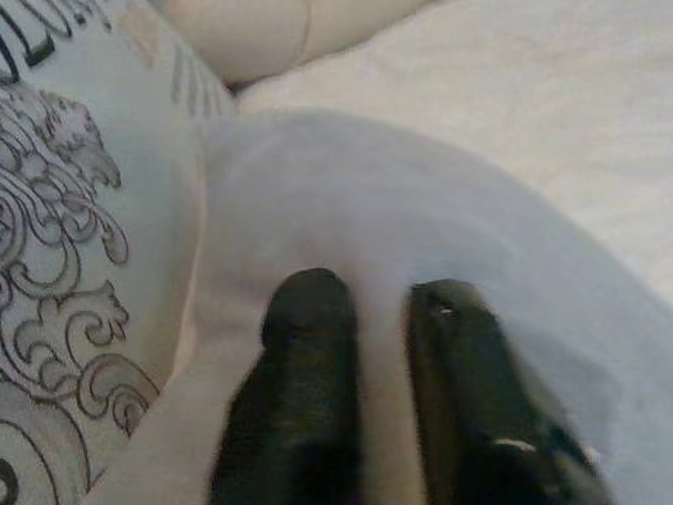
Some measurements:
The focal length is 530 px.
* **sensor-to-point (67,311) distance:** 19.4 centimetres.
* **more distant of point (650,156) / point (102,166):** Point (650,156).
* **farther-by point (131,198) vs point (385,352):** 18.4 centimetres.
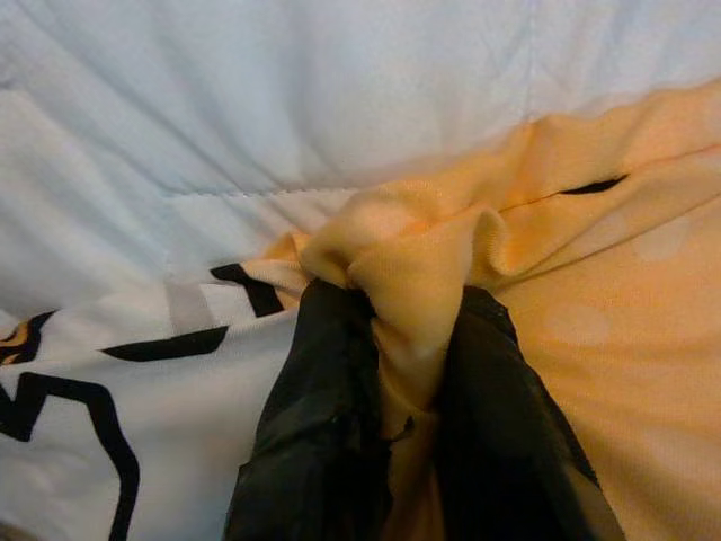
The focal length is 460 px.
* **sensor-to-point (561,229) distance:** 8.6 centimetres.
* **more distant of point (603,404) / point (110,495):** Point (110,495).
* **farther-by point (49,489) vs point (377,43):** 2.0 centimetres.
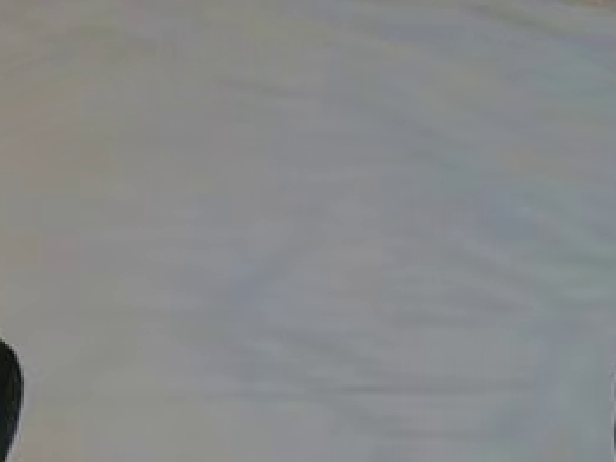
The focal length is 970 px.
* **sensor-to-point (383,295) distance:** 42.0 centimetres.
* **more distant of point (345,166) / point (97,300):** Point (345,166).
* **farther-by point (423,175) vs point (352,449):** 15.6 centimetres.
